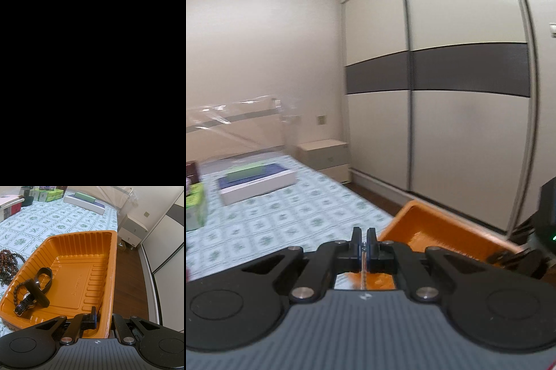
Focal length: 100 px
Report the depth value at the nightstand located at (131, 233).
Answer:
around 1498 millimetres
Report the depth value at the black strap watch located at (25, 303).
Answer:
around 166 millimetres
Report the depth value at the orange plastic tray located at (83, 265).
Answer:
around 270 millimetres
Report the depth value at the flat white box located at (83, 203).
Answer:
around 697 millimetres
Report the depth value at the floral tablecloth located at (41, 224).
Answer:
around 406 millimetres
